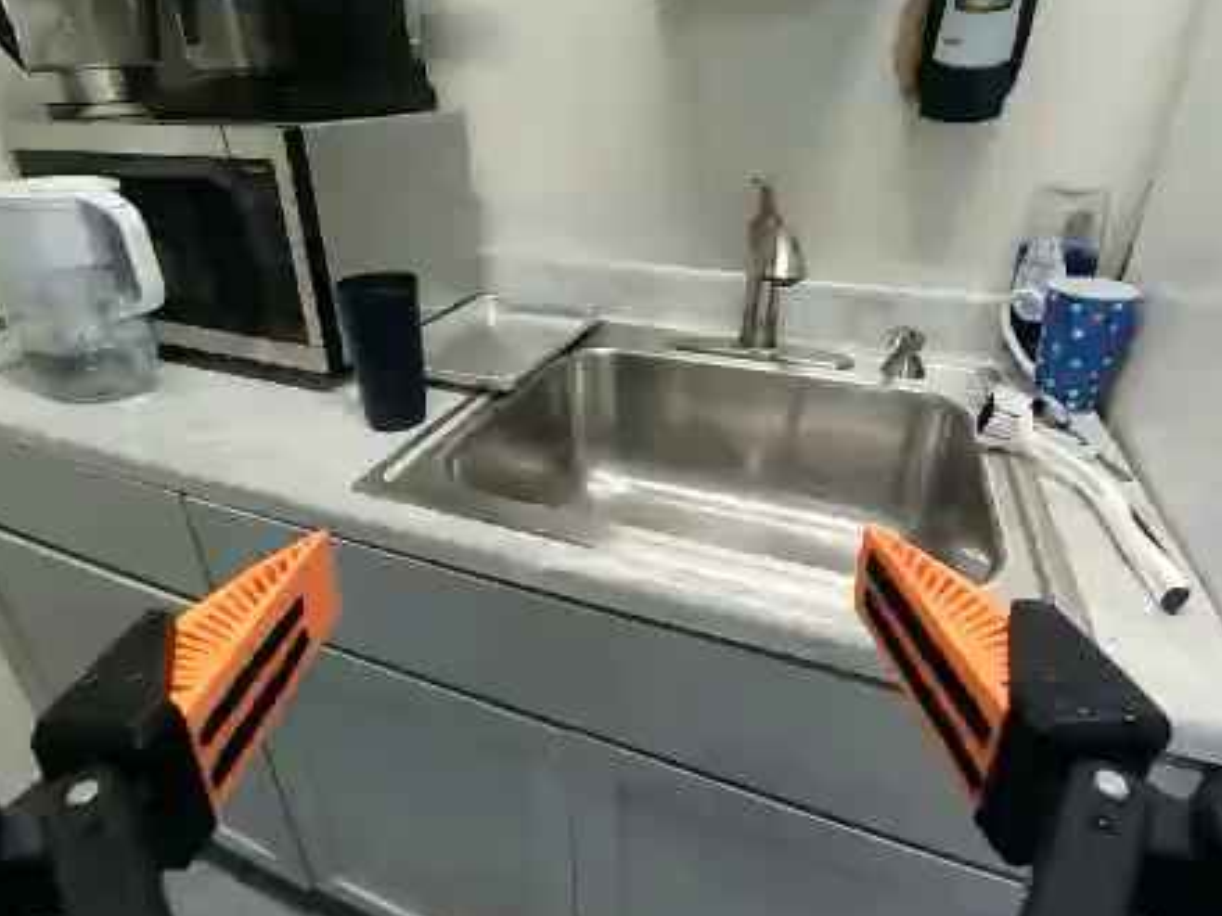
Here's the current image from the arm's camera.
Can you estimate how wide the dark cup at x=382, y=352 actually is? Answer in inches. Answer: 3.0 inches
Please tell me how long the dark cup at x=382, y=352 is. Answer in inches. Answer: 7.0 inches
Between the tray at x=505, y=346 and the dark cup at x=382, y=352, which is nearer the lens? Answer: the dark cup
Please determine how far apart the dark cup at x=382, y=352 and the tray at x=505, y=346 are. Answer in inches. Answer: 11.3 inches
